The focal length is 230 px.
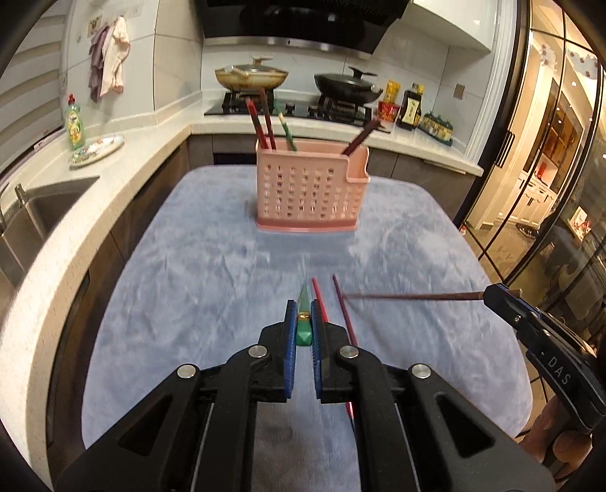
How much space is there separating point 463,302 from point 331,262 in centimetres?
24.6

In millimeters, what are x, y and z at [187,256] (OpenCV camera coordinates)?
(-183, 17, 334)

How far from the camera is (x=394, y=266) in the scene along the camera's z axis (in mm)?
371

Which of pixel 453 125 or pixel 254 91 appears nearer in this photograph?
pixel 254 91

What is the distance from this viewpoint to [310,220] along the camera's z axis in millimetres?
398

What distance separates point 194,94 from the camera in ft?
2.956

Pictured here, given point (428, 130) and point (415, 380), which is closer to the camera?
point (415, 380)

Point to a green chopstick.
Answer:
(304,331)

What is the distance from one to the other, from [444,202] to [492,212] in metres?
1.590

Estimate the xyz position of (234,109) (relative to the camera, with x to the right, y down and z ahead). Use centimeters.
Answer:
(-27.3, -53.7, 78.3)

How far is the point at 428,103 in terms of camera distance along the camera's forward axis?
1156 mm

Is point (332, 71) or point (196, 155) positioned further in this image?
point (332, 71)

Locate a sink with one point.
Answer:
(42, 212)

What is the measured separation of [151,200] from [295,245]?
393 mm

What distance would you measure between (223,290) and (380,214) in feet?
1.152

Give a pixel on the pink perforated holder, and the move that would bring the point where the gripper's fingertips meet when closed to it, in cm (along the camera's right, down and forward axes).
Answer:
(309, 191), offset (0.9, -11.8, 22.5)

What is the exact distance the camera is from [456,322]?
0.972 feet

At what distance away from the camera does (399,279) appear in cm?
35.1

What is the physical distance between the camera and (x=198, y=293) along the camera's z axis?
0.954 ft

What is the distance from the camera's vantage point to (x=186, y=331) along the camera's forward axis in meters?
0.249
